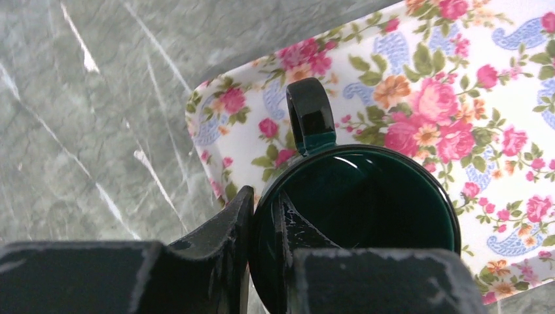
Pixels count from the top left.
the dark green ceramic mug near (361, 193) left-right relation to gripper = Right
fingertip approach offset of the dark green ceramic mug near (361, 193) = 1 centimeter
